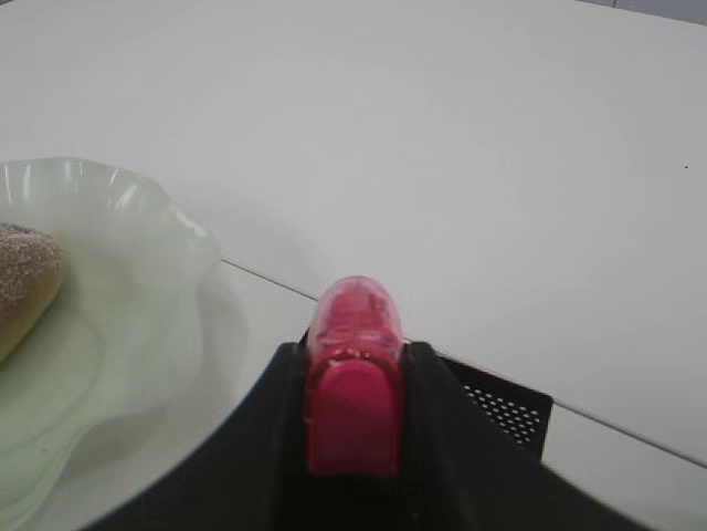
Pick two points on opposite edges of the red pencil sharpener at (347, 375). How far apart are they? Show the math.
True size ≈ 1.8 cm
Opposite edges: (307, 375), (402, 377)
Size in pixels = √((402 - 307)² + (377 - 375)²) = 95 px
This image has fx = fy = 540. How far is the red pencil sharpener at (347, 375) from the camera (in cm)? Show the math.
Distance = focal length · true size / size in pixels = 540 · 1.8 / 95 = 10.2 cm
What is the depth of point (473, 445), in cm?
7.8
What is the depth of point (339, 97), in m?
0.49
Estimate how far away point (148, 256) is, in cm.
30.1
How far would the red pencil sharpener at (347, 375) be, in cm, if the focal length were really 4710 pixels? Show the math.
Distance = focal length · true size / size in pixels = 4710 · 1.8 / 95 = 89.2 cm
